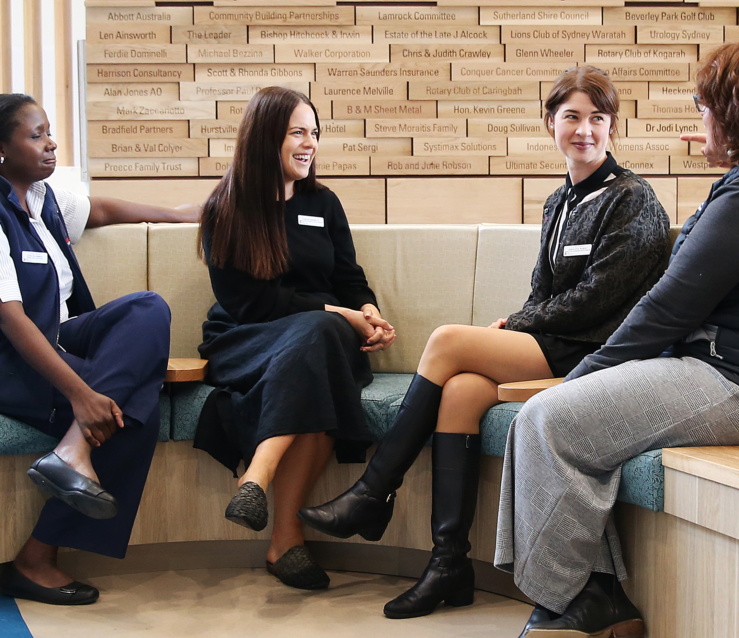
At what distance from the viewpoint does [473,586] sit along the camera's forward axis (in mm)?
2748

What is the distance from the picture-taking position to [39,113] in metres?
3.01

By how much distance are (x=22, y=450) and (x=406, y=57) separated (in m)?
2.08

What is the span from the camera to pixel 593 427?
2.19 meters

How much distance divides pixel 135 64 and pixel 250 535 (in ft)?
6.24

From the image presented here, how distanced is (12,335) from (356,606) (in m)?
1.09

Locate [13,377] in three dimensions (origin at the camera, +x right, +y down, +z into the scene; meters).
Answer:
(-0.91, 0.15, 2.84)

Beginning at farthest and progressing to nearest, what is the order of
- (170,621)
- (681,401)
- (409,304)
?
(409,304) → (170,621) → (681,401)

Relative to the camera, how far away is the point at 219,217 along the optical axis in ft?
10.5

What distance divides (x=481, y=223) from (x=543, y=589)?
2.06 metres

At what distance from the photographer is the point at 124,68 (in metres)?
4.09

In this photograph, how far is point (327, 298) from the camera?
330cm

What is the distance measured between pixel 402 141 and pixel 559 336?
1488 millimetres

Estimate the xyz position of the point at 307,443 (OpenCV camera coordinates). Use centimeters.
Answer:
(-16, 32, 292)

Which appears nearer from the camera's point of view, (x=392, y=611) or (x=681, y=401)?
(x=681, y=401)

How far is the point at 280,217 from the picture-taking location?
3.17 m

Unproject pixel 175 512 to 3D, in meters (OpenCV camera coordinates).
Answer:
(-0.54, 0.54, 3.11)

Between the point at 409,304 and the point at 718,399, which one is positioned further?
the point at 409,304

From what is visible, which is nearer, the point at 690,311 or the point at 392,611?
the point at 690,311

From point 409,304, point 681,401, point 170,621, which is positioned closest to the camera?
point 681,401

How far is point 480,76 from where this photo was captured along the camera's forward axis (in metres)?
4.10

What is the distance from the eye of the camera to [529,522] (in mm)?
2229

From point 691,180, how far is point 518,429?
2207 mm
